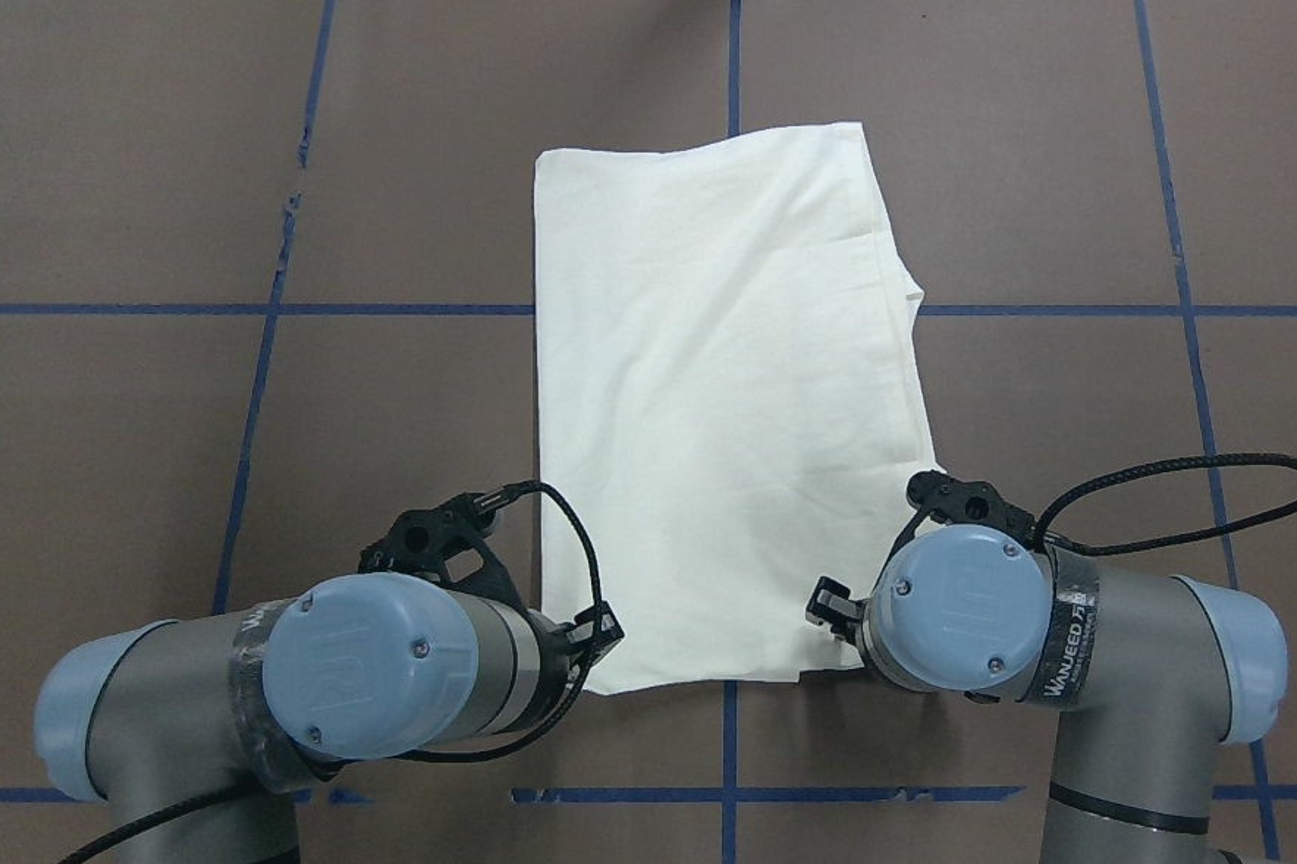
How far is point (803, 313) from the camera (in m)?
0.89
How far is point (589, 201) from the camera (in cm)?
91.9
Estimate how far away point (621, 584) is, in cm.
79.4
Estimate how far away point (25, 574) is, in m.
0.81
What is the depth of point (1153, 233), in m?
0.93
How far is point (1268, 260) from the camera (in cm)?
92.8
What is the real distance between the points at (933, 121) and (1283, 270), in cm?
34.4
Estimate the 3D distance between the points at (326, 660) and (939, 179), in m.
0.71
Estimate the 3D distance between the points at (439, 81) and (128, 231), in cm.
31.0
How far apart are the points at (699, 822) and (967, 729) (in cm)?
21.2
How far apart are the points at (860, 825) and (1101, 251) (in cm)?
54.0
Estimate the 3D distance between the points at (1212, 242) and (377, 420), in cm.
75.2
